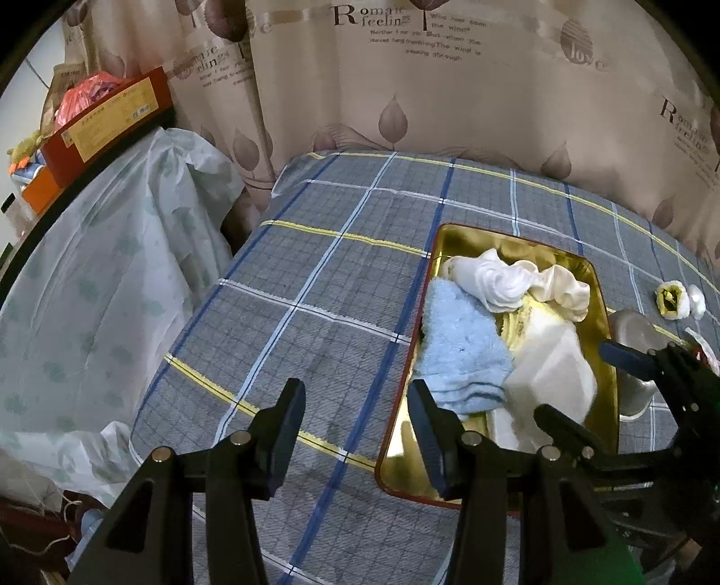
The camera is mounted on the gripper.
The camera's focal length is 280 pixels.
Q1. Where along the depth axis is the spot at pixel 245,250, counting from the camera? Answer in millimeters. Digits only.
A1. 328

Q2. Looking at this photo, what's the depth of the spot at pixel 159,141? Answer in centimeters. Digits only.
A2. 44.4

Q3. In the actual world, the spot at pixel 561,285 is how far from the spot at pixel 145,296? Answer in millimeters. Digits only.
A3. 764

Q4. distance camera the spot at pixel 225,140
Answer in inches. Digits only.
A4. 15.8

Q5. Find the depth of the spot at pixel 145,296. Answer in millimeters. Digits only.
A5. 528

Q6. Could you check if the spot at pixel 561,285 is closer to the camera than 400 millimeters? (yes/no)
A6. yes

